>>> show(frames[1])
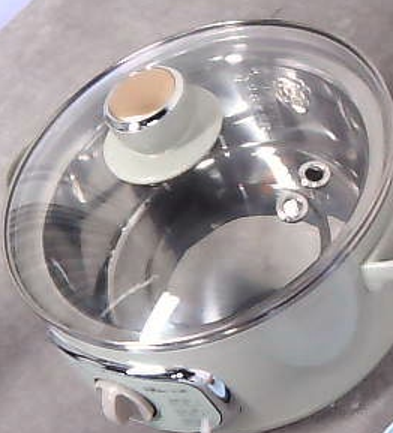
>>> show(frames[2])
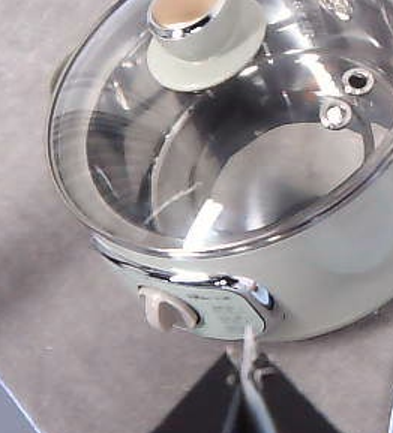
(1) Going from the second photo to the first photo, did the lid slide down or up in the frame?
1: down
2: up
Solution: 1
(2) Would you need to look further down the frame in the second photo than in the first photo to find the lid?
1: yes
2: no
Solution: 2
